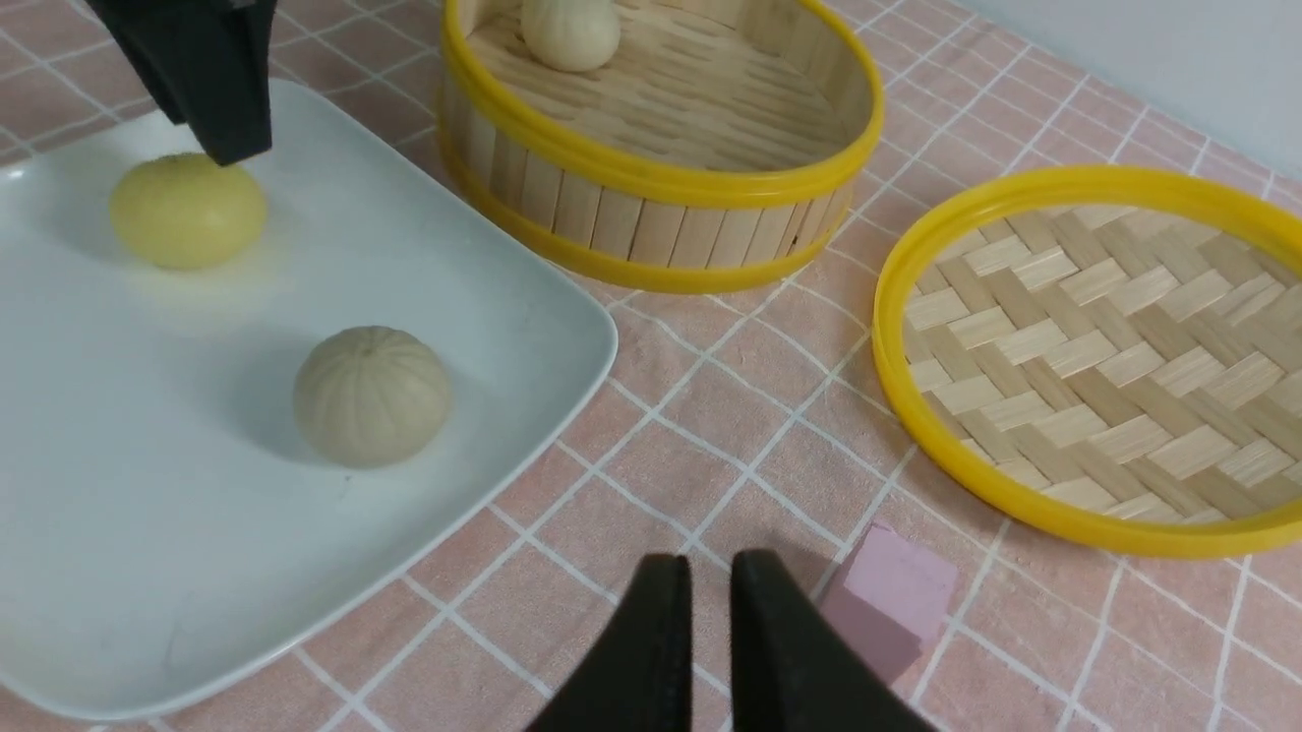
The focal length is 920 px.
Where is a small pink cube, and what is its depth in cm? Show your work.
Position in the image: (888, 593)
Edge pixels: (840, 566), (936, 636)
Size in the image = √((936 - 840)² + (636 - 566)²) = 119 px
True size ≈ 3.8 cm
Depth = focal length × true size / size in the image = 920 × 3.8 / 119 = 29.4 cm
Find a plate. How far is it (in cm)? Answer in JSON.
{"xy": [196, 545], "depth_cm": 30.5}
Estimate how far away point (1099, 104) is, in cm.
66.1
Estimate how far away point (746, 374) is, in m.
0.411
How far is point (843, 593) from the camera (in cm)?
31.2
